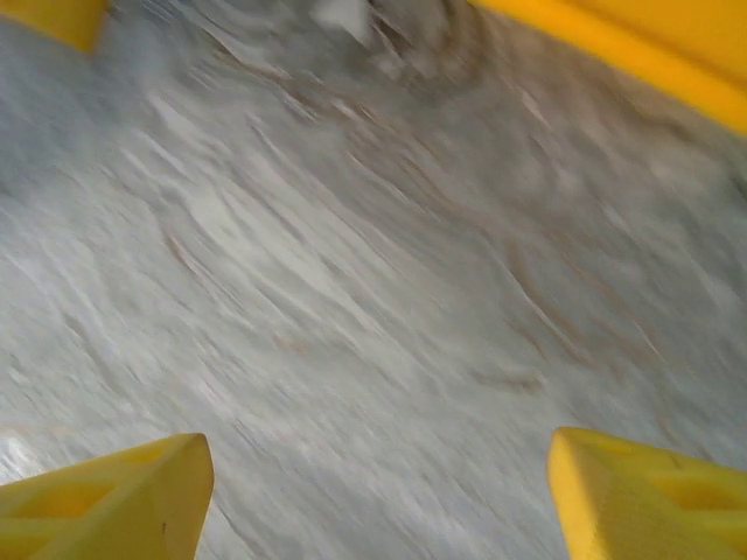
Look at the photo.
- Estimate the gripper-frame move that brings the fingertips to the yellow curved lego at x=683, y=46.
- 0.077 m to the right, 0.077 m up and 0.058 m forward
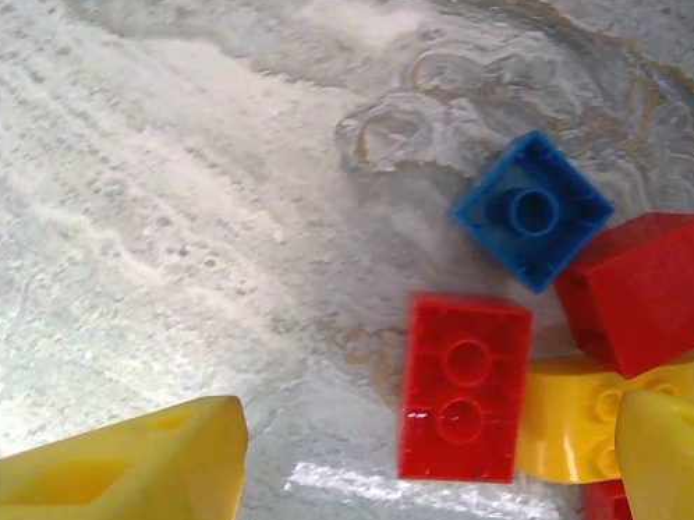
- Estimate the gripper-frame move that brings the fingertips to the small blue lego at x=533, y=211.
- 0.029 m to the right, 0.007 m up and 0.071 m forward
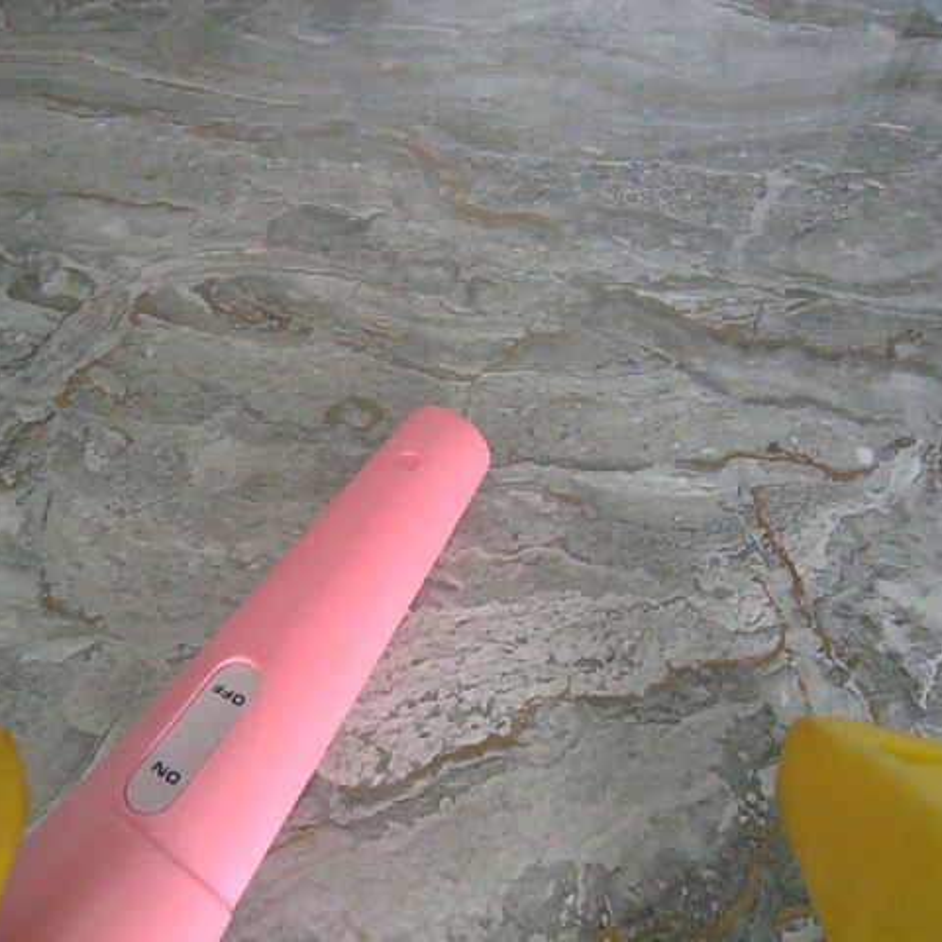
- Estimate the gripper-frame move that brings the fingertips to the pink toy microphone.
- 0.032 m to the left, 0.012 m down and 0.005 m back
